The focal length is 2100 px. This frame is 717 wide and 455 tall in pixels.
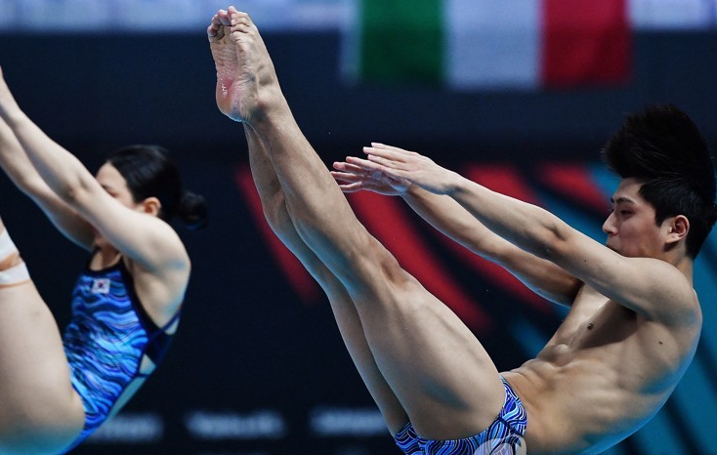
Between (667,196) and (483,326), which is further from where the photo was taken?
(483,326)

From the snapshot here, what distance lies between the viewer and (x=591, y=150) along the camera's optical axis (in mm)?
13944

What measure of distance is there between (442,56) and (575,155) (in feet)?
3.67

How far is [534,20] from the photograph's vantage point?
14.0m

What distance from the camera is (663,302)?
21.0 ft

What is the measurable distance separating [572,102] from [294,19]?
7.03 ft

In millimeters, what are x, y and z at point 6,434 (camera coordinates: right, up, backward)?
(-1250, -737, -7436)

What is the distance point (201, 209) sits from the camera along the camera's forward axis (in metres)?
8.99

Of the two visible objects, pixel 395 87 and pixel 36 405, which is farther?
pixel 395 87

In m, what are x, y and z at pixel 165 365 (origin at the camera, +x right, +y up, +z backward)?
(-1.24, -0.89, -13.46)

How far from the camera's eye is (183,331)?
13.5 metres

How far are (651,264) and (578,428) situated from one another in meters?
0.74

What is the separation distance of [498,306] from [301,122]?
1792 mm

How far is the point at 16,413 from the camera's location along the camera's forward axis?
7.36 m

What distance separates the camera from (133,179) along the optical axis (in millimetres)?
8656

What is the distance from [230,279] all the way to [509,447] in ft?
23.2

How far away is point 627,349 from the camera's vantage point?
6712 millimetres

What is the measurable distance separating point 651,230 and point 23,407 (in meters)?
2.30

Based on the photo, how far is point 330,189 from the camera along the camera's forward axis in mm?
6178

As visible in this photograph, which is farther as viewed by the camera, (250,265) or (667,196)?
(250,265)

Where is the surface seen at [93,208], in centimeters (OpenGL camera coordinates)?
(-101, 7, -794)
